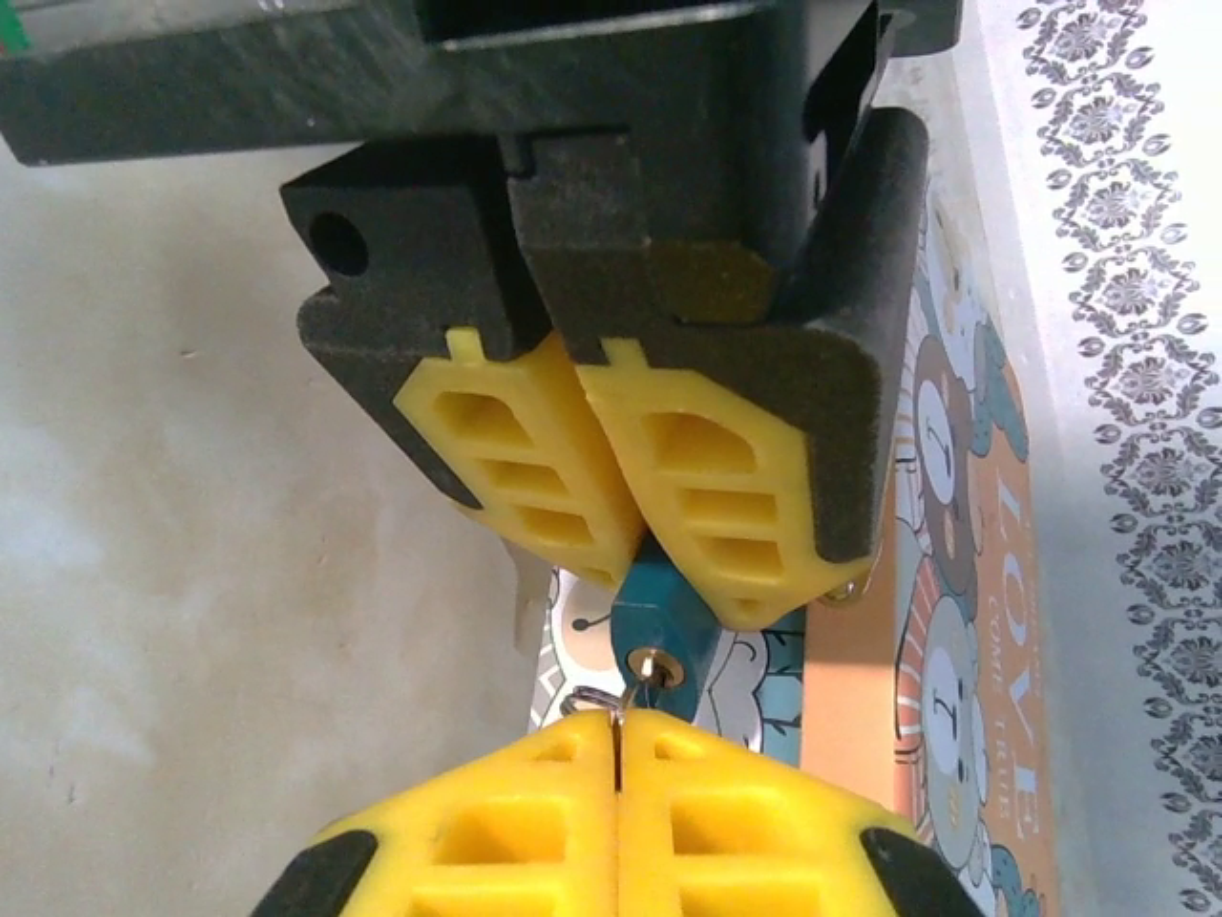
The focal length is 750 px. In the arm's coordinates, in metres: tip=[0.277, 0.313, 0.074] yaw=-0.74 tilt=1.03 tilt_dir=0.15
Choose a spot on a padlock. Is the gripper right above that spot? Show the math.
Padlock: at (663, 621)
Going straight down, the gripper lands at: (355, 730)
Offset right in the picture: about 0.002 m
Offset up in the picture: about 0.015 m
Picture right, in the arm's axes = (cos(yaw), sin(yaw)) = (cos(-0.74), sin(-0.74)) = (0.738, -0.674)
Picture up, in the arm's axes = (-sin(yaw), cos(yaw)) = (0.674, 0.738)
Move = offset right * picture right + offset up * picture up = 0.002 * (0.738, -0.674) + 0.015 * (0.674, 0.738) = (0.012, 0.010) m
Target = tip + move = (0.277, 0.313) + (0.012, 0.010) = (0.289, 0.323) m
Length of the move = sqrt(0.012^2 + 0.010^2) = 0.016 m
Lined up (within 0.02 m)? 0.016 < 0.02, so yes
